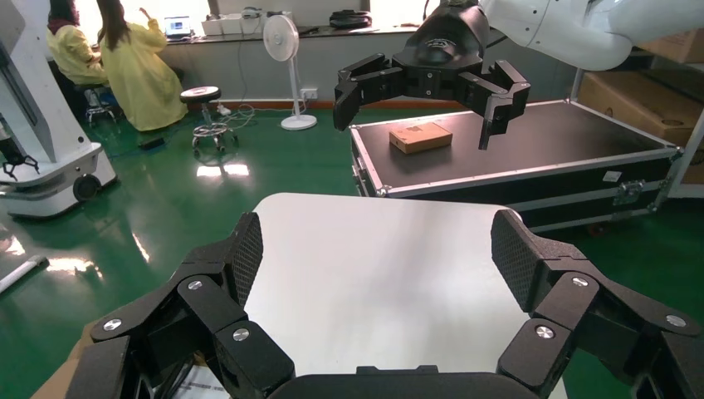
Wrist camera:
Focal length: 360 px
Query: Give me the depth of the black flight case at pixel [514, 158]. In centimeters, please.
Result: 150.7
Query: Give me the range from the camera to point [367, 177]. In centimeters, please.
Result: 152.8
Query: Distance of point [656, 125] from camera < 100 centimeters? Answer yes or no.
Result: No
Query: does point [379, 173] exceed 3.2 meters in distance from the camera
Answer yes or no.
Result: No
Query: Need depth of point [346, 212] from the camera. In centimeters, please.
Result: 78.1
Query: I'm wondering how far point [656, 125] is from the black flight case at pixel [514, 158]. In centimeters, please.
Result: 87.9
